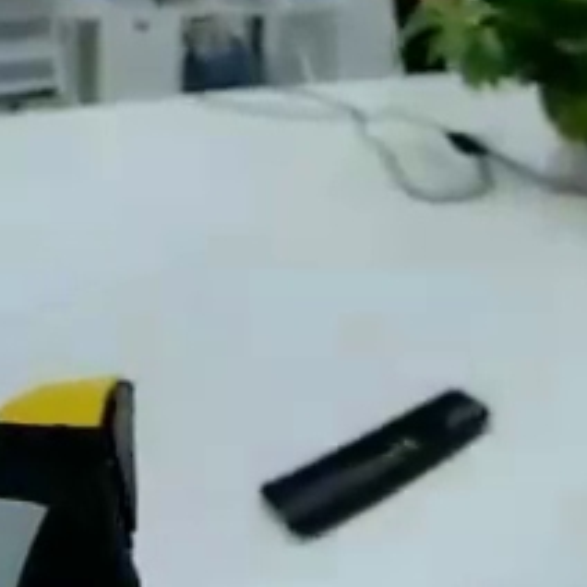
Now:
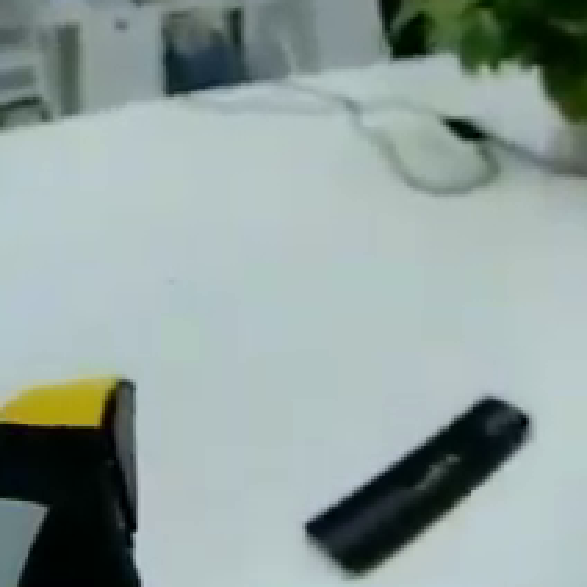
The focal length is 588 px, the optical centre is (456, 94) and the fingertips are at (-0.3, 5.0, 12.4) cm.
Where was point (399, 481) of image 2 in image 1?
[357, 458]
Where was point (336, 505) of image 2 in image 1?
[292, 473]
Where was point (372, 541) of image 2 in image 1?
[325, 509]
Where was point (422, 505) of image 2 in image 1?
[376, 481]
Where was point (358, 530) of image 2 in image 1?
[313, 498]
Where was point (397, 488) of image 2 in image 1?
[354, 464]
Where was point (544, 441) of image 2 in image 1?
[504, 435]
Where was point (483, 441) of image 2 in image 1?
[443, 431]
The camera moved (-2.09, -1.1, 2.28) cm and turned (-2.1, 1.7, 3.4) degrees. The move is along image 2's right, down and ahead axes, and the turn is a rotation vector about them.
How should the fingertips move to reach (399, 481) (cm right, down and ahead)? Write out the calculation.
In image 1: (357, 458)
Lens distortion: too large to triangulate
Depth by eye ≈ 26.7 cm
Right of the camera ≈ -3.1 cm
Down from the camera ≈ 20.9 cm
From the fingertips = (right, down, depth) − fingertips = (-3.1, 20.9, 26.7) − (-0.3, 5.0, 12.4) = (-2.8, 15.9, 14.3) cm
Between the fingers? no
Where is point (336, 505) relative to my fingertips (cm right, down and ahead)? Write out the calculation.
In image 1: (292, 473)
Lens distortion: too large to triangulate
Depth by eye ≈ 24.7 cm
Right of the camera ≈ -6.3 cm
Down from the camera ≈ 21.4 cm
From the fingertips = (right, down, depth) − fingertips = (-6.3, 21.4, 24.7) − (-0.3, 5.0, 12.4) = (-6.0, 16.4, 12.3) cm
Between the fingers? no
